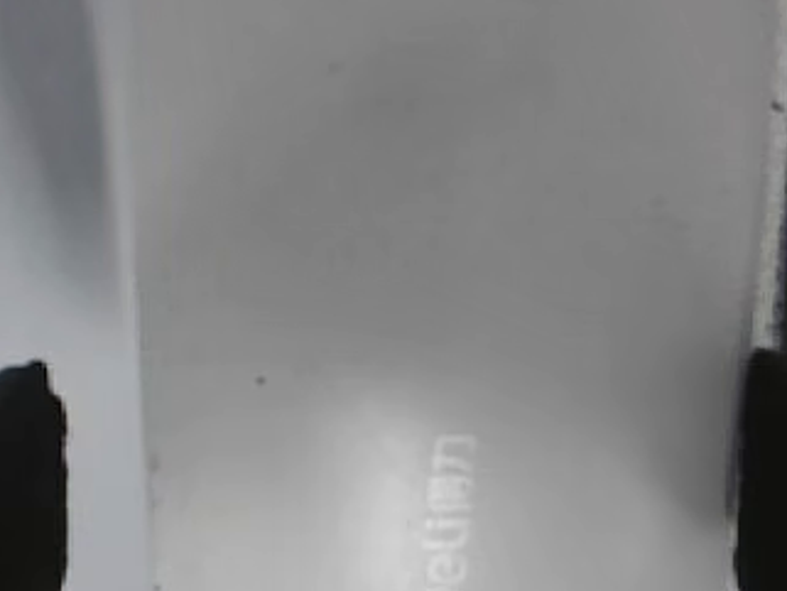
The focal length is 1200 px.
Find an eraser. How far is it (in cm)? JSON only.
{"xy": [435, 182], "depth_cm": 12.2}
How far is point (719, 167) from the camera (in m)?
0.123
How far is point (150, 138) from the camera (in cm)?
12.2
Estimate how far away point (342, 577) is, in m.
0.133
